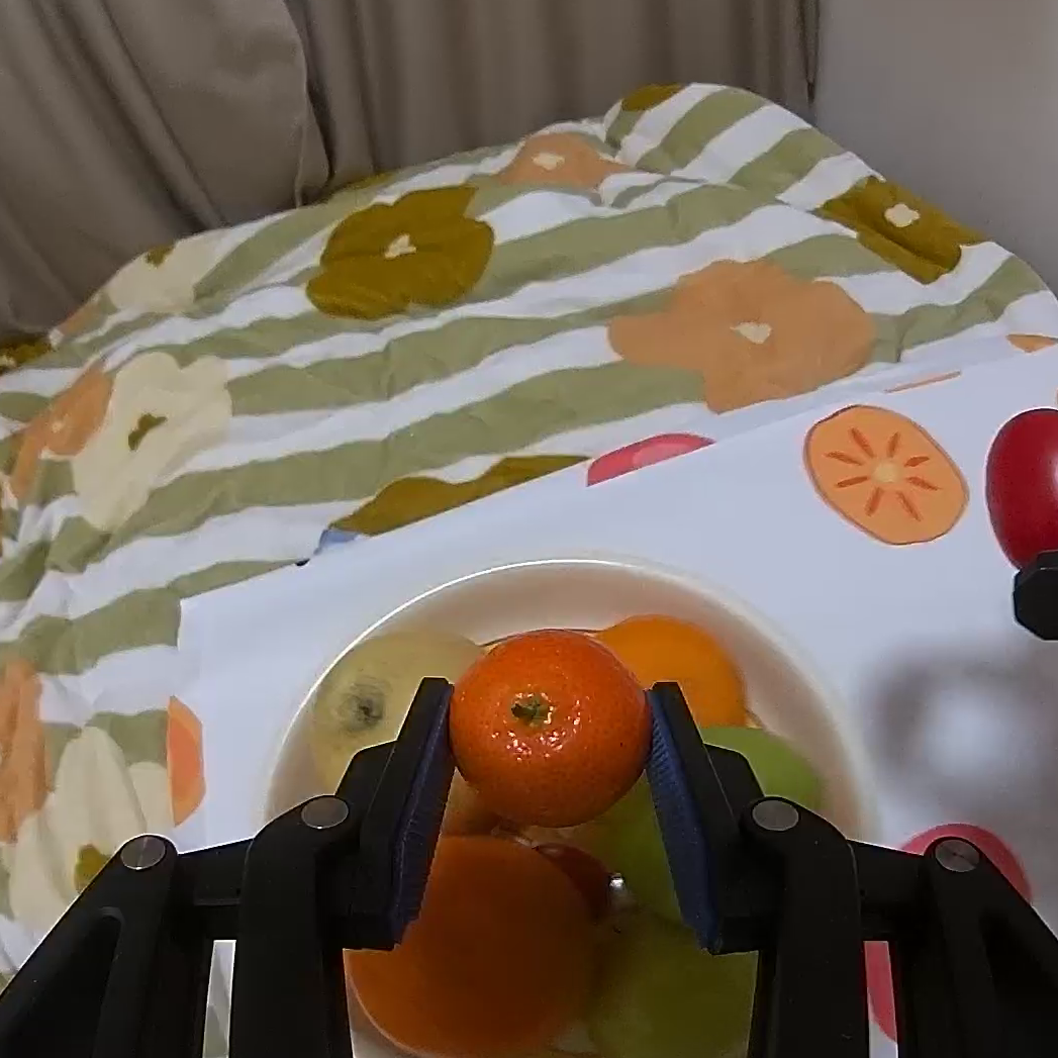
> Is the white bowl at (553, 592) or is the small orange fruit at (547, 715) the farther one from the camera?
white bowl
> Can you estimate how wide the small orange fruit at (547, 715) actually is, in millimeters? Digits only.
34
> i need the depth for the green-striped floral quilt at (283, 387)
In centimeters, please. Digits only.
62.0
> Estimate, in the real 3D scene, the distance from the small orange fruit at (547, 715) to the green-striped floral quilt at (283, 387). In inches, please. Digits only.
24.8
